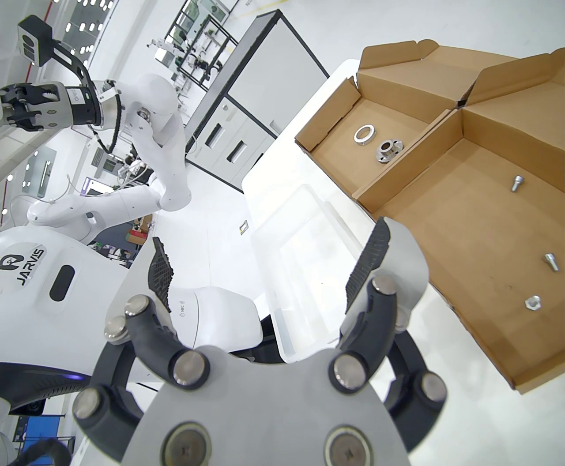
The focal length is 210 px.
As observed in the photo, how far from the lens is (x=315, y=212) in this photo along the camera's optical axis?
21.11 inches

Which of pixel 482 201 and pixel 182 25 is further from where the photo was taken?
pixel 182 25

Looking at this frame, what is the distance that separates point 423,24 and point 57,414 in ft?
21.194

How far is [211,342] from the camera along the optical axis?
1.549 feet

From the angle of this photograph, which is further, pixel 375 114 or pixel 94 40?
pixel 94 40

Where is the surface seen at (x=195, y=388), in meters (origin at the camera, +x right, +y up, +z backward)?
(-0.019, -0.041, -0.053)

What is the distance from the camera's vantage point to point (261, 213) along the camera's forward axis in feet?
2.457

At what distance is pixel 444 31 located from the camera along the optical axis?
4.012 ft

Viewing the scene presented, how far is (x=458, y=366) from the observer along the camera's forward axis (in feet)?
0.821

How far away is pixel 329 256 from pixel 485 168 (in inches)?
12.12

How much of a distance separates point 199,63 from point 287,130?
4.032 metres

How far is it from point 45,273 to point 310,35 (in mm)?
3591

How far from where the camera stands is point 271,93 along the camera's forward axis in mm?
972

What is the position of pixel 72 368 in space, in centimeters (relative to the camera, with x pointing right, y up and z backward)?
(-30.3, -21.9, -30.9)

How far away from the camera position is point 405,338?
0.076m

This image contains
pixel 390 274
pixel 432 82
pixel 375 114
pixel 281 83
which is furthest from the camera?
pixel 281 83

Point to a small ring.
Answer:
(364, 133)

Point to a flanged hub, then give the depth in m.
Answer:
(387, 150), 0.427 m

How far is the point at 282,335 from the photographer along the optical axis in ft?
1.235
